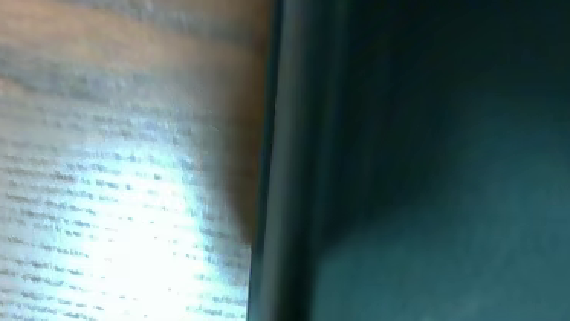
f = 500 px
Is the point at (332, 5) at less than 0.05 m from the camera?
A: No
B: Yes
A
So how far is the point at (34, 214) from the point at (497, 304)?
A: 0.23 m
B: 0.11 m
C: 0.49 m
B
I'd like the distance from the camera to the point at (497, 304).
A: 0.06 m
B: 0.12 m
B
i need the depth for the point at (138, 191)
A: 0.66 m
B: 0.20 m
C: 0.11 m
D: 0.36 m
C
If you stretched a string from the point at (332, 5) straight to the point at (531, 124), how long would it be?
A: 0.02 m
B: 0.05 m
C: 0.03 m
B
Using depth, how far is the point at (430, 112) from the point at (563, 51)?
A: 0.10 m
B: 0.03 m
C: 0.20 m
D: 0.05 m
B
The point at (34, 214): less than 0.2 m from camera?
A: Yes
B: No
A
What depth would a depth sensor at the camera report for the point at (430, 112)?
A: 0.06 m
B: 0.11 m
B
